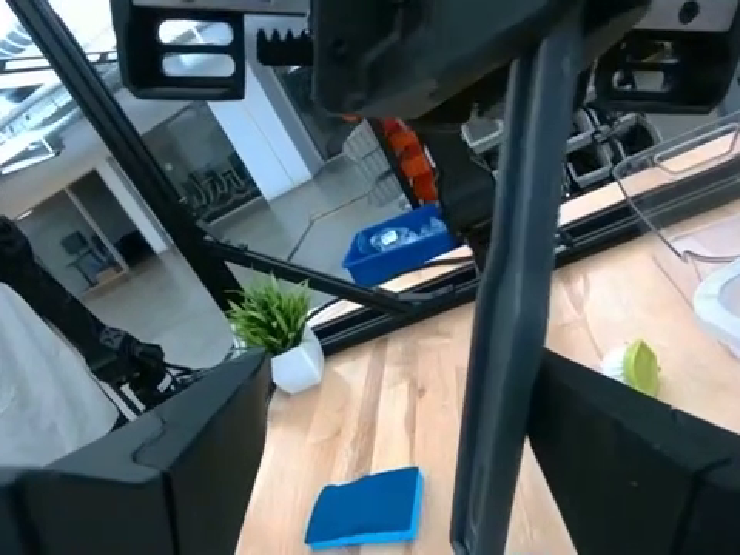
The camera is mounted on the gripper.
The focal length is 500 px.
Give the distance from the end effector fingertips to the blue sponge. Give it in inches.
14.5 in

